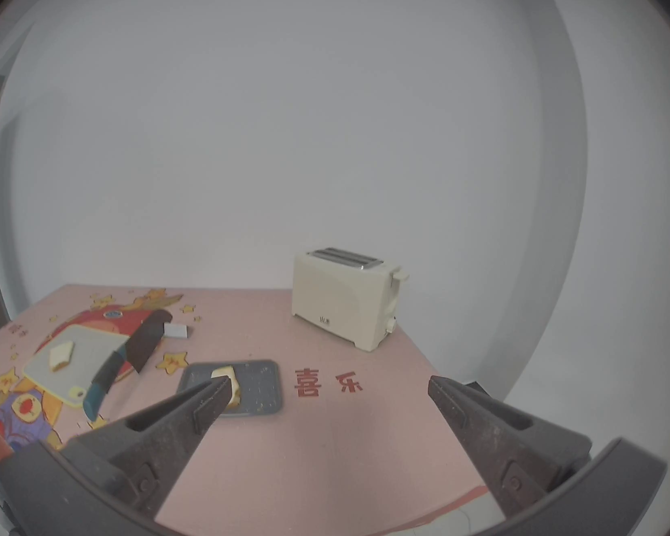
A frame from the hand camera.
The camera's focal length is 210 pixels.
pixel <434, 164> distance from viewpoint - 629 millimeters
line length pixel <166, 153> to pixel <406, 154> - 711 millimeters
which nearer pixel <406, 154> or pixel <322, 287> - Pixel <322, 287>
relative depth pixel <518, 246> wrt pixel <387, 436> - 610 millimeters
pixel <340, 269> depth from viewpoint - 400 millimeters
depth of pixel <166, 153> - 447 millimeters
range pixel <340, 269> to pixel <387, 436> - 287 millimeters
